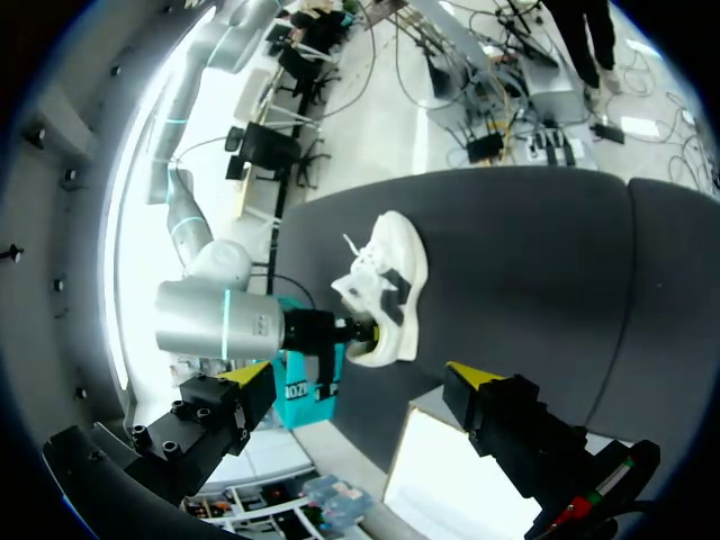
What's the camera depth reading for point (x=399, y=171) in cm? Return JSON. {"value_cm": 153.7}
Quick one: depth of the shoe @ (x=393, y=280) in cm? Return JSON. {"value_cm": 39.8}
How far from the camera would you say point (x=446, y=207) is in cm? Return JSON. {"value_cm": 39.1}
